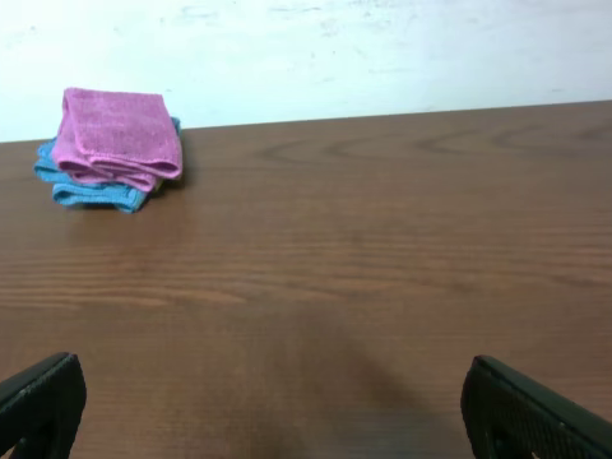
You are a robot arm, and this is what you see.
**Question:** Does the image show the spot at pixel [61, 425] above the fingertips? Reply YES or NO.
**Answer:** NO.

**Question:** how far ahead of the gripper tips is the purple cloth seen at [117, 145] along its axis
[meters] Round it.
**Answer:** 0.34 meters or so.

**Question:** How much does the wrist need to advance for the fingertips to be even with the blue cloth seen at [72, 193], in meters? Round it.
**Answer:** 0.34 meters along the approach axis.

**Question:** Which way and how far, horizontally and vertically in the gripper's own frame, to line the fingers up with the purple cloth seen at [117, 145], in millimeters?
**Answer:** Shift 153 millimeters to the left and 35 millimeters down.

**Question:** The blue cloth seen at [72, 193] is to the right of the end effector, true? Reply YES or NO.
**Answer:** NO

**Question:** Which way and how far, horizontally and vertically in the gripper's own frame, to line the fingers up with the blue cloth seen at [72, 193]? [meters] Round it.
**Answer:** Aligning the claw with the blue cloth seen at [72, 193] in the tool frame takes 0.21 meters to the left and 0.08 meters down.

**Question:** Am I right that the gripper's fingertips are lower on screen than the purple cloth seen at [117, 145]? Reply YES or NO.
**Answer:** YES.

